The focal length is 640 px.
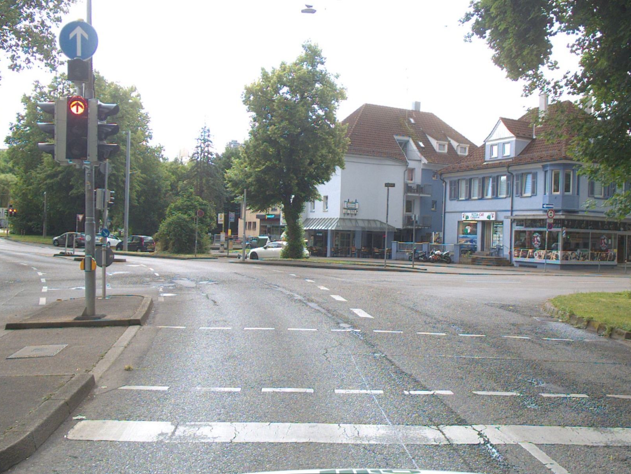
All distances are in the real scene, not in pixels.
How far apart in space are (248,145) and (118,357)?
2867 centimetres

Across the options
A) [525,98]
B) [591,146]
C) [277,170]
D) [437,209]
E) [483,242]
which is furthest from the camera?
[437,209]

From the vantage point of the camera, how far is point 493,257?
47169 millimetres

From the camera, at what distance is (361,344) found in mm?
8908

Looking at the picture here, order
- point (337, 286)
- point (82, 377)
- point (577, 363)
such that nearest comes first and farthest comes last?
point (82, 377) → point (577, 363) → point (337, 286)

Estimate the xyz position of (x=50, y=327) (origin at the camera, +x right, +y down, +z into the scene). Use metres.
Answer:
(-4.15, 1.35, 10.13)

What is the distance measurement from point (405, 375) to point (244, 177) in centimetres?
3321

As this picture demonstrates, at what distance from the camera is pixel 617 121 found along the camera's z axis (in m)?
14.0

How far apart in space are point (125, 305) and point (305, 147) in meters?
26.2

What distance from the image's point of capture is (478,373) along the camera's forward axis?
7.19 metres

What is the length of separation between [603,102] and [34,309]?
49.6 feet

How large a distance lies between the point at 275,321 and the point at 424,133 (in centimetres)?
5487

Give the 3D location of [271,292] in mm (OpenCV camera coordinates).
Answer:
(-1152, 1386, 16716)

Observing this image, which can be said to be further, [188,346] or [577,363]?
[188,346]

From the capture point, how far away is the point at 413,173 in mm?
60405

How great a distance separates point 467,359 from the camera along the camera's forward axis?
26.6ft

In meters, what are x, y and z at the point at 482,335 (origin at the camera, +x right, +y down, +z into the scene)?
(2.73, 1.52, 10.30)

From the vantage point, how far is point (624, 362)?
325 inches

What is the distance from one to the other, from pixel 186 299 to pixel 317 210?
46.0 meters

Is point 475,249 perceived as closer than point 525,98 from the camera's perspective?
No

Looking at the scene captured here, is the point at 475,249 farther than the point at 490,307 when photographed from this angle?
Yes

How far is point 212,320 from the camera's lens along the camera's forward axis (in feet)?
37.1

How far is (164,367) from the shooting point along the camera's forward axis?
7239 mm
